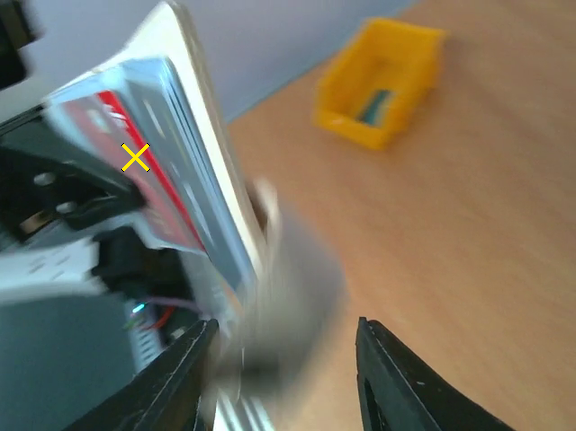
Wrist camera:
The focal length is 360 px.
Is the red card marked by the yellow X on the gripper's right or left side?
Left.
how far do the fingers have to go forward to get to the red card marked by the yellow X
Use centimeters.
8.3 cm.
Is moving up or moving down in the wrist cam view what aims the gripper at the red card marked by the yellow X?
Up.
